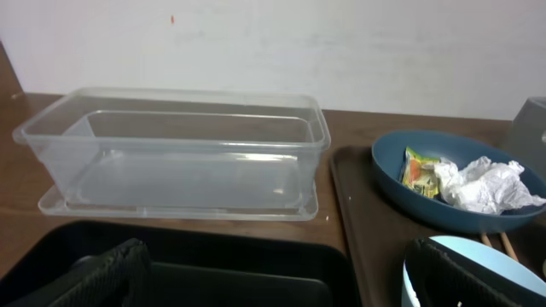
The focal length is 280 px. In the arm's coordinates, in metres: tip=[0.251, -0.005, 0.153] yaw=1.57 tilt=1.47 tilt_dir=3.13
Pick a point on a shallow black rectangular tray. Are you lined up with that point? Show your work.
Shallow black rectangular tray: pixel (215, 269)
Where the gripper would land if lowered straight down: below the picture
Gap right in the picture ≈ -0.043 m
Gap up in the picture ≈ 0.103 m
Picture right, in the arm's axes = (cos(yaw), sin(yaw)) = (cos(1.57), sin(1.57)) = (0.001, 1.000)
Picture up, in the arm's axes = (-sin(yaw), cos(yaw)) = (-1.000, 0.001)
Move = gap right × picture right + gap up × picture up = -0.043 × (0.001, 1.000) + 0.103 × (-1.000, 0.001) = (-0.103, -0.043) m
Goal = tip + move = (0.251, -0.005) + (-0.103, -0.043) = (0.148, -0.048) m
Distance to move = √((-0.103)² + (-0.043)²) = 0.112 m
Lined up (within 0.02 m)? 0.112 ≥ 0.02, so no
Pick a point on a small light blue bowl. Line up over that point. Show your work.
Small light blue bowl: pixel (484, 255)
Where the gripper would land if lowered straight down: below the picture
Gap right in the picture ≈ 0.197 m
Gap up in the picture ≈ 0.096 m
Picture right, in the arm's axes = (cos(yaw), sin(yaw)) = (cos(1.57), sin(1.57)) = (0.001, 1.000)
Picture up, in the arm's axes = (-sin(yaw), cos(yaw)) = (-1.000, 0.001)
Move = gap right × picture right + gap up × picture up = 0.197 × (0.001, 1.000) + 0.096 × (-1.000, 0.001) = (-0.096, 0.197) m
Goal = tip + move = (0.251, -0.005) + (-0.096, 0.197) = (0.155, 0.192) m
Distance to move = √((-0.096)² + 0.197²) = 0.219 m
Lined up to begin with (within 0.02 m)? 0.219 ≥ 0.02, so no
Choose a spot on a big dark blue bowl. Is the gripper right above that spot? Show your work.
Big dark blue bowl: pixel (432, 144)
Where the gripper would land if lowered straight down: below the picture
Gap right in the picture ≈ 0.259 m
Gap up in the picture ≈ 0.312 m
Picture right, in the arm's axes = (cos(yaw), sin(yaw)) = (cos(1.57), sin(1.57)) = (0.001, 1.000)
Picture up, in the arm's axes = (-sin(yaw), cos(yaw)) = (-1.000, 0.001)
Move = gap right × picture right + gap up × picture up = 0.259 × (0.001, 1.000) + 0.312 × (-1.000, 0.001) = (-0.312, 0.259) m
Goal = tip + move = (0.251, -0.005) + (-0.312, 0.259) = (-0.061, 0.254) m
Distance to move = √((-0.312)² + 0.259²) = 0.405 m
Lined up (within 0.02 m)? 0.405 ≥ 0.02, so no
